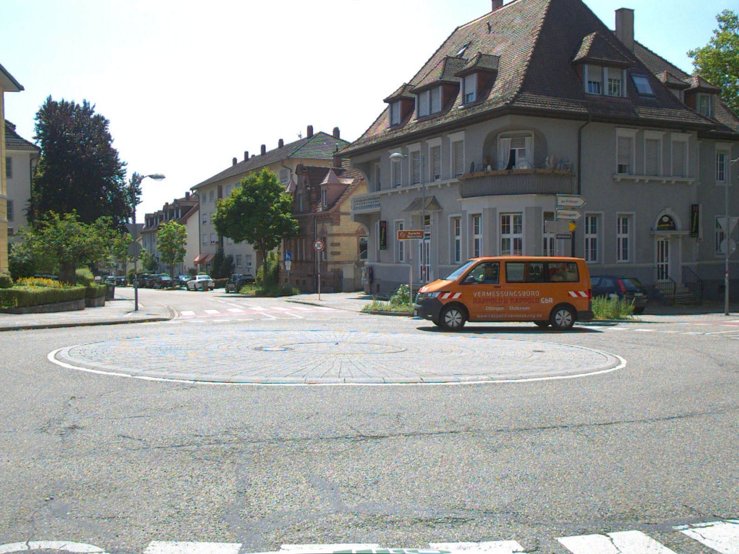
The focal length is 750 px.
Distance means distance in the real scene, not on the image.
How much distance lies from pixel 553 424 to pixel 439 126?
29.8 m

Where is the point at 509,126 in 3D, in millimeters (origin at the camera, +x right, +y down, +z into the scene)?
(6127, -6282, 32751)

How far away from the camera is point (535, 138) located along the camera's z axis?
33.8m

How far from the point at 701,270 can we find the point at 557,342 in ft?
90.3

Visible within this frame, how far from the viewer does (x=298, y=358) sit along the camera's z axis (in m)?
12.0

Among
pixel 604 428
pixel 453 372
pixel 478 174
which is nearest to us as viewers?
pixel 604 428

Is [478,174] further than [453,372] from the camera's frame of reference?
Yes

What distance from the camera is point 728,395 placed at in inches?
359

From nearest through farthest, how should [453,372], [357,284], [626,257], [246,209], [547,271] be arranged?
1. [453,372]
2. [547,271]
3. [626,257]
4. [357,284]
5. [246,209]

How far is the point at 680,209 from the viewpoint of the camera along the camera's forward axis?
37227 mm

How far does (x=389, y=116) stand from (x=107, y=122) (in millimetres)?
24838

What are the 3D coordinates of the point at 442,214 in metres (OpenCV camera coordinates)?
(3.65, -2.96, 37.32)

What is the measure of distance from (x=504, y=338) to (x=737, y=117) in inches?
1515

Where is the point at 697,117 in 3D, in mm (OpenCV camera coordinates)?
(16191, -7481, 37172)

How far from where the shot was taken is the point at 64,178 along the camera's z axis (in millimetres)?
53271

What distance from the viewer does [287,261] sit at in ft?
172

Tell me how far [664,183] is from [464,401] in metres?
31.9

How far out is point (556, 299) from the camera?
799 inches

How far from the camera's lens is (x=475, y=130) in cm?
3447

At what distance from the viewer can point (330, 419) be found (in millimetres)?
7173

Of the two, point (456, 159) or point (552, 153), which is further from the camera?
point (456, 159)

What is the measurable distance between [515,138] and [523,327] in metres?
15.1
